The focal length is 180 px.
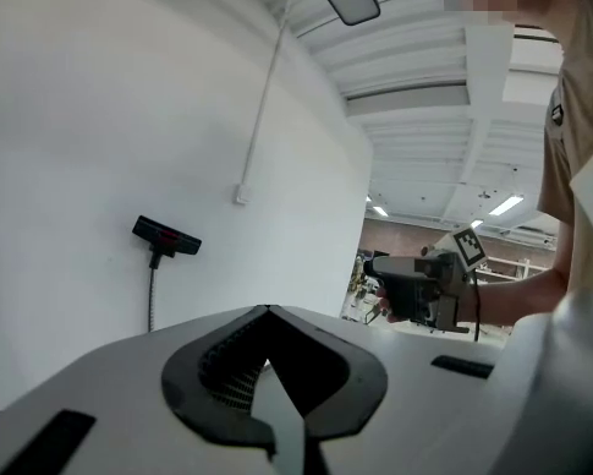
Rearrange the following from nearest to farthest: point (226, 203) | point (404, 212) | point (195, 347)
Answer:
point (195, 347)
point (226, 203)
point (404, 212)

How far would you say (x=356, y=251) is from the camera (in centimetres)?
245.5

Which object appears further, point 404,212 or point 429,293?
point 404,212

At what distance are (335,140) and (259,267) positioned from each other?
1271 mm

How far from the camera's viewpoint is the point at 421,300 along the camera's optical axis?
279 millimetres

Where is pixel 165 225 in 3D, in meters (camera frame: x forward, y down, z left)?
(0.574, -0.033, 0.478)

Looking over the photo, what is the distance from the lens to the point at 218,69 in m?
0.60

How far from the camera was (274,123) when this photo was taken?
0.94 metres

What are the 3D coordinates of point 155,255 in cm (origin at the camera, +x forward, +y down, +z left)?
(58.9, 8.3, 53.4)

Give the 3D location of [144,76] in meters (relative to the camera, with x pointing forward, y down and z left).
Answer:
(0.391, -0.599, 0.553)

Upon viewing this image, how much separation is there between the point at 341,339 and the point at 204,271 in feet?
2.86

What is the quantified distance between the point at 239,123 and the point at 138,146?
0.49m

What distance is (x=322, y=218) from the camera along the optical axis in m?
1.56

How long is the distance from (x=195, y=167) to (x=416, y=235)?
6.42 m

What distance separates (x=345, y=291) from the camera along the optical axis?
244.2 cm

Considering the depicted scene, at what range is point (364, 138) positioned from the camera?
2103 millimetres

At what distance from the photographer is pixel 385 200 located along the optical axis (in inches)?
192.55

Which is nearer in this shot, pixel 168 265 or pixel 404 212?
pixel 168 265

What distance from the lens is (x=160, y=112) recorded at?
49.0cm

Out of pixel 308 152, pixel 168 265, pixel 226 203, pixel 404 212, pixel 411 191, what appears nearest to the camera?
pixel 168 265

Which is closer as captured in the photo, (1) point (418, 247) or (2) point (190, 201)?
(2) point (190, 201)

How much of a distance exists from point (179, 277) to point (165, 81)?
0.84 meters

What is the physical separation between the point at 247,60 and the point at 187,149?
0.63 meters
